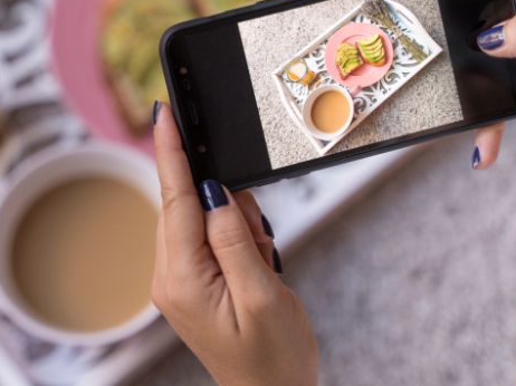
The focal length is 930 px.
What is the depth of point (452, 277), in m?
0.625
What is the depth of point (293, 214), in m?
0.562
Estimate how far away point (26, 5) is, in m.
0.566
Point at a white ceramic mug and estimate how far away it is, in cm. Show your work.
Location: (27, 195)
Edges: (27, 329), (89, 144)
Apparent size = sqrt((89 - 27)**2 + (329 - 144)**2) = 195 px
True size ~ 10.7 cm
Distance = focal length * true size / apparent size = 930 * 10.7 / 195 = 51.0 cm
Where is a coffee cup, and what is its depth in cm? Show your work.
Location: (76, 244)
Edges: (56, 343), (98, 144)
Apparent size = sqrt((98 - 56)**2 + (343 - 144)**2) = 203 px
True size ~ 11.5 cm
Distance = focal length * true size / apparent size = 930 * 11.5 / 203 = 52.7 cm
